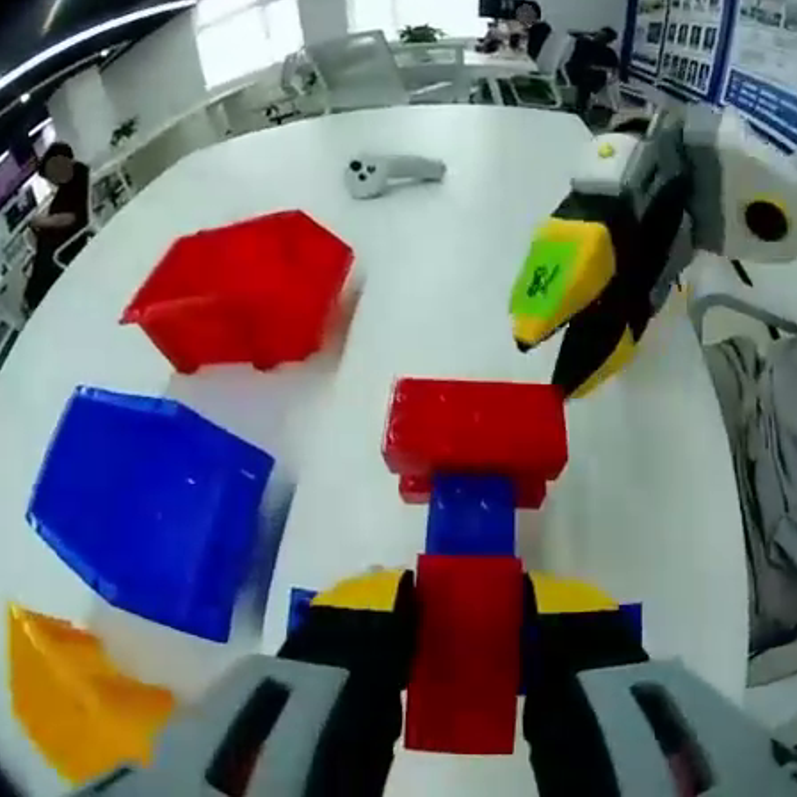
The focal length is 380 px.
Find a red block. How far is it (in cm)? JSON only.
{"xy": [481, 427], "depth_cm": 12.8}
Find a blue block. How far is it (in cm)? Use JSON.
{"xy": [472, 504], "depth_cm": 12.8}
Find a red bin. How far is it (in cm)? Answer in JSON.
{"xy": [207, 312], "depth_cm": 21.1}
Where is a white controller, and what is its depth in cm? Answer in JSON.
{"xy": [369, 173], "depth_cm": 39.1}
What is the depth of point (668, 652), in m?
0.157
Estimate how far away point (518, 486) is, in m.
0.139
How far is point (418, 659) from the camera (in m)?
0.086
